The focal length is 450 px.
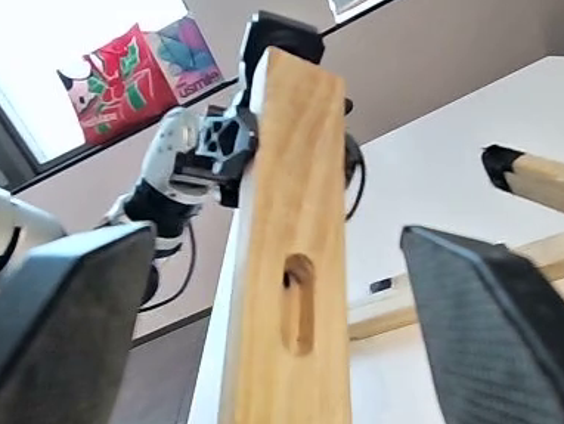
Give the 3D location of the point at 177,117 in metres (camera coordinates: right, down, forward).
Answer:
(-0.096, -0.087, 0.409)

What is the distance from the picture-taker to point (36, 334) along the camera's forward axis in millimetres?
59

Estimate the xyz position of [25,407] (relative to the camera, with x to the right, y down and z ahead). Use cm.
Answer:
(-3.3, 2.5, 5.7)

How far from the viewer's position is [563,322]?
62mm

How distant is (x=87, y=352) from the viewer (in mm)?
71

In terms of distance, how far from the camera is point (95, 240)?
0.276 feet

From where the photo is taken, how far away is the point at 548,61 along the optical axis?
0.895 m

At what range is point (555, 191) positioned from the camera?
179mm

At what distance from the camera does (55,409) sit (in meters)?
0.063

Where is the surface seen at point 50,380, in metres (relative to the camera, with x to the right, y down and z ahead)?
(-0.033, 0.024, 0.062)

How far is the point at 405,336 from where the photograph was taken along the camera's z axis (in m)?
0.391

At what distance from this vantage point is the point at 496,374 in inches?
2.67
